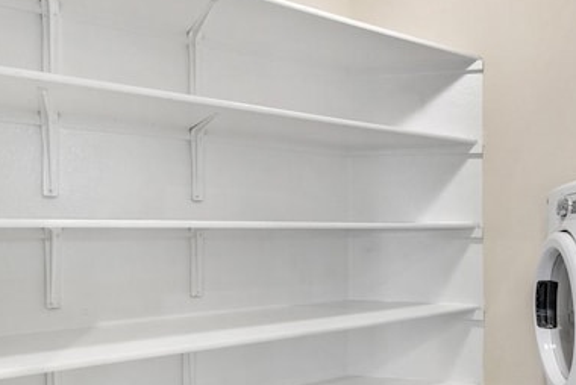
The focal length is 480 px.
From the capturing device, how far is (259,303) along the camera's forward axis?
1893 mm

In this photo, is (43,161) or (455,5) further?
(455,5)

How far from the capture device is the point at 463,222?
6.35 ft

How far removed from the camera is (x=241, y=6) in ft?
5.16

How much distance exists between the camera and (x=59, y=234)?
1553mm

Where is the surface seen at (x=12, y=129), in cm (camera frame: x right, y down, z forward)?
(-78, -17, 153)

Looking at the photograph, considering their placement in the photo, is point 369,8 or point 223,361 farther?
point 369,8

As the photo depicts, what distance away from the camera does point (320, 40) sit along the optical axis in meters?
1.82

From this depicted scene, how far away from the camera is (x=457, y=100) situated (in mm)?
2003

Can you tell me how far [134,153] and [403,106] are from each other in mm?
1102

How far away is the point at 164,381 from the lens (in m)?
1.68

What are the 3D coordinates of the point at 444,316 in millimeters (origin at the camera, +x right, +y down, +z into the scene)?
(662, 521, 1931)

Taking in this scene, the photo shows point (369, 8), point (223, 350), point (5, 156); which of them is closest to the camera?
point (5, 156)

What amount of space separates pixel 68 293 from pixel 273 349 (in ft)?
2.49

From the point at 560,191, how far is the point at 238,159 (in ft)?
3.75

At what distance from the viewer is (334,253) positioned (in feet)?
6.78

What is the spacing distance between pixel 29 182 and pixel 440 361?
162cm

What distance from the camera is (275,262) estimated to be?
1.94 meters

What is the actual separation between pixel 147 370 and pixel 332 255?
845 millimetres

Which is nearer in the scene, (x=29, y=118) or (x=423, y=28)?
(x=29, y=118)

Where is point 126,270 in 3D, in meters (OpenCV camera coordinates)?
(-0.52, 0.26, 1.66)

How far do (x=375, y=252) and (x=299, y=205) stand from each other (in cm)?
40

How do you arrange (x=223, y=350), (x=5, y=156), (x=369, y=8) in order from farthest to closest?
(x=369, y=8)
(x=223, y=350)
(x=5, y=156)
